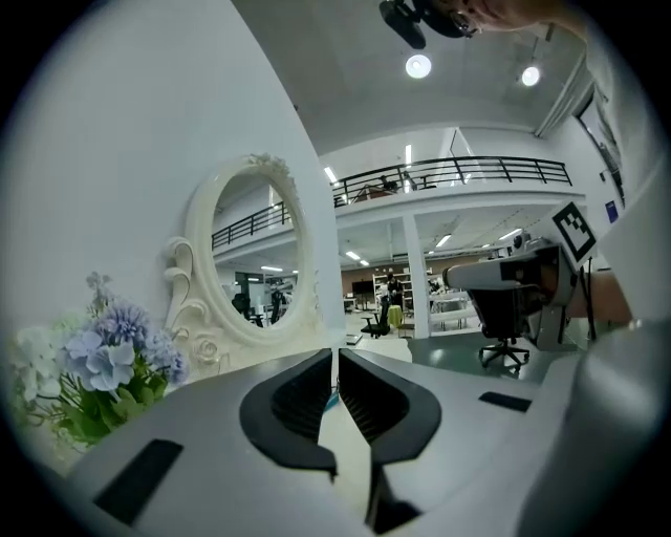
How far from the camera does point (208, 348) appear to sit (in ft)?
0.845

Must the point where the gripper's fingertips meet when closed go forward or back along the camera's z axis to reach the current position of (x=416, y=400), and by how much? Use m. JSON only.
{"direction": "back", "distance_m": 0.062}

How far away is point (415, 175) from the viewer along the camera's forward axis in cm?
318.9

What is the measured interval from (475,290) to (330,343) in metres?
0.553

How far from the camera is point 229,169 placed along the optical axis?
1.186ft

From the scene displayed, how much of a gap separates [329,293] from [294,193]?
2.029 feet

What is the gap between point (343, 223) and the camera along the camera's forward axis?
3258 millimetres

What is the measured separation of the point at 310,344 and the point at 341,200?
11.995 ft

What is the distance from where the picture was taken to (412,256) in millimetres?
2765

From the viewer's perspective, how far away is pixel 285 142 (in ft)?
2.377

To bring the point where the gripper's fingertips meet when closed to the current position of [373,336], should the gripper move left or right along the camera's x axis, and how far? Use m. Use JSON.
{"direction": "right", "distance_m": 0.777}

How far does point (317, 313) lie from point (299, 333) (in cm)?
16.5

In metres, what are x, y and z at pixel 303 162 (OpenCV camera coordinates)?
(-0.214, -0.724, 0.926)

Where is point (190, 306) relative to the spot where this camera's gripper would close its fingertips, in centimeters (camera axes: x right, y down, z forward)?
(-30.2, 2.1, 14.0)

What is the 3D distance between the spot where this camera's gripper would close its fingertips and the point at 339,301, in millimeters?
1090

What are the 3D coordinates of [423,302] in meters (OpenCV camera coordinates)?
(1.583, 0.586, 2.628)

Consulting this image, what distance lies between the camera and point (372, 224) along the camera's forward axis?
128.31 inches

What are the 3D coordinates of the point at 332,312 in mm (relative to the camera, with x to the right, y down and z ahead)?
(-17, 268, 994)

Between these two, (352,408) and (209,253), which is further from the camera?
(209,253)

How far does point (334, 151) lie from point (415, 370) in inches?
204.93

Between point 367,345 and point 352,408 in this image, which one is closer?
point 352,408

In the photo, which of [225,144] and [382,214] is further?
[382,214]

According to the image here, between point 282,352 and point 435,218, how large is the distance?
3804 millimetres

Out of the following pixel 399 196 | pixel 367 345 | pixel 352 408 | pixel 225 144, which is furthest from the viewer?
pixel 399 196

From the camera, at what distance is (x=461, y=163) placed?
2.764m

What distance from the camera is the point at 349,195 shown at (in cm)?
353.3

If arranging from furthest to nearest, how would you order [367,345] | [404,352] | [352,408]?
[367,345], [404,352], [352,408]
